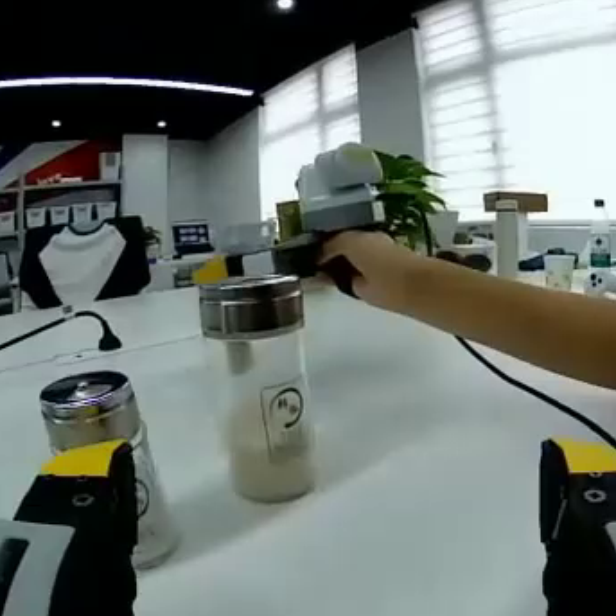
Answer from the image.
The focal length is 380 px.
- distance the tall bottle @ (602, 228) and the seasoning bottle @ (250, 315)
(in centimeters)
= 103.1
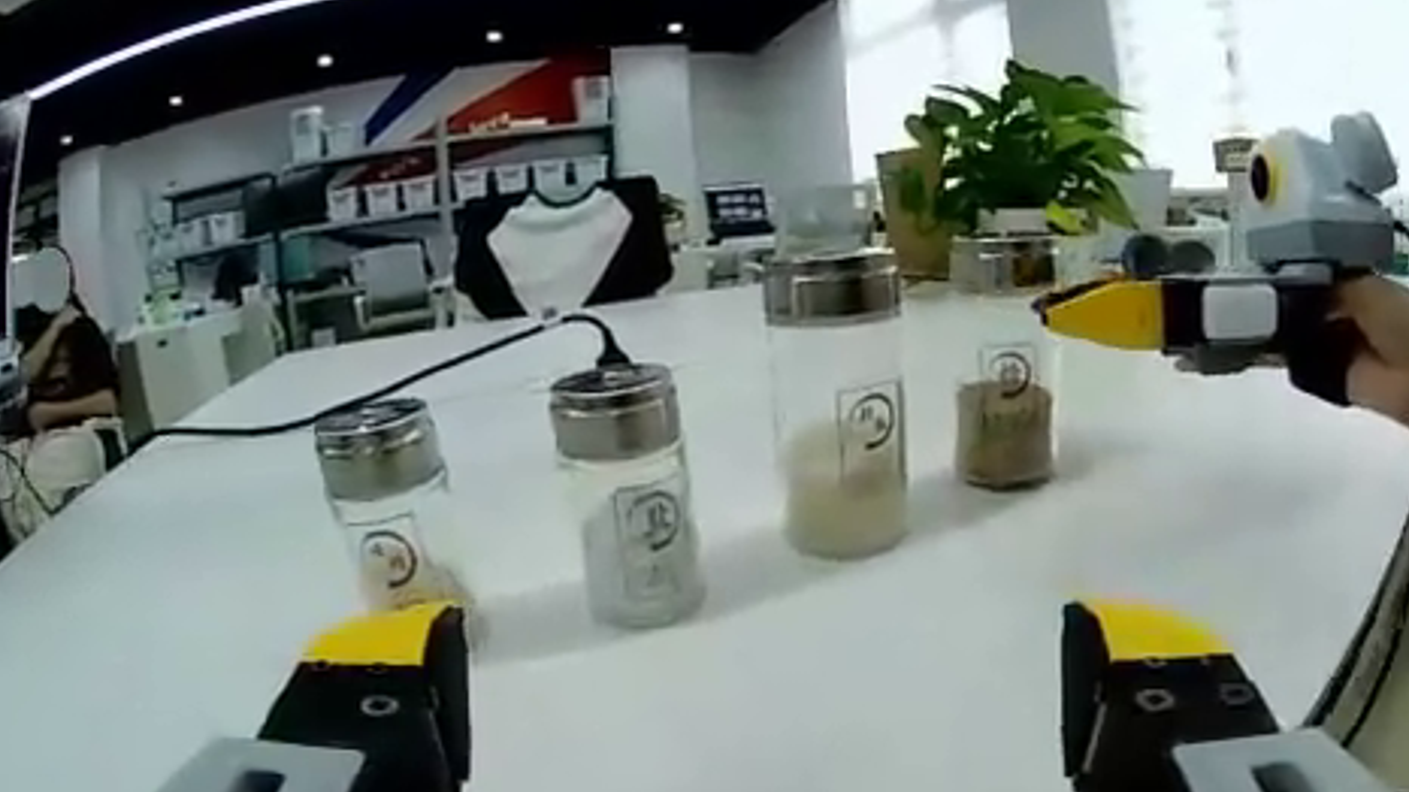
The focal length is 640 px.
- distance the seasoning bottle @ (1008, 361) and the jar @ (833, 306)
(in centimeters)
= 10.1
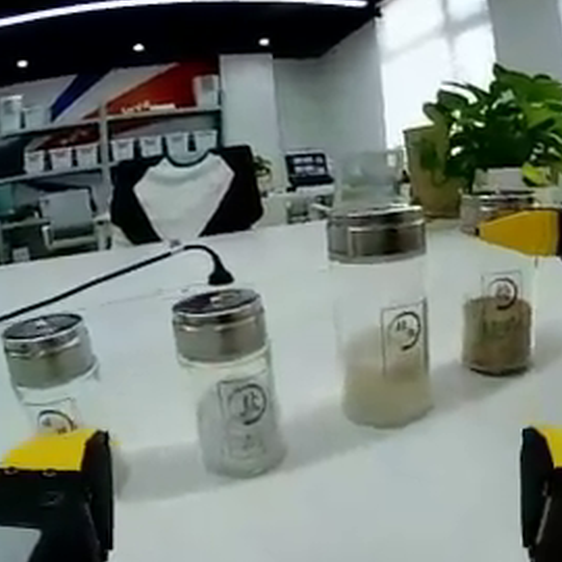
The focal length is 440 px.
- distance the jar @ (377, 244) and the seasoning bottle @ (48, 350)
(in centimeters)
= 16.8
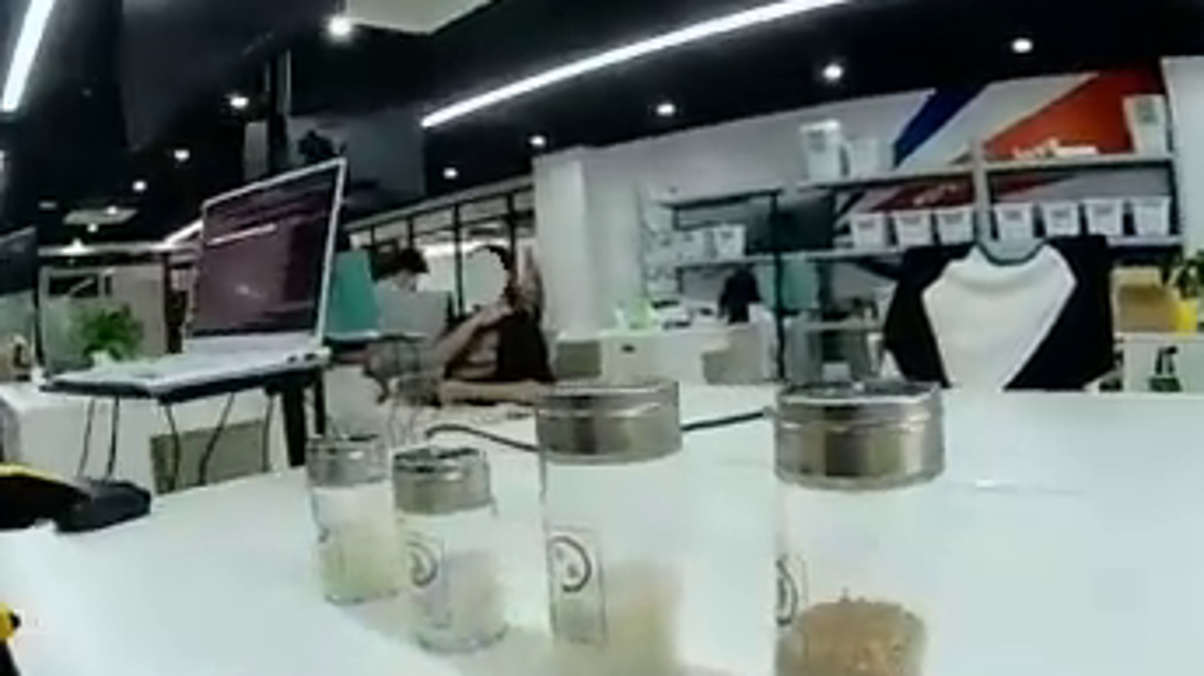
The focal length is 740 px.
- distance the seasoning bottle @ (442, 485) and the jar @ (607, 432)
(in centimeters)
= 9.7
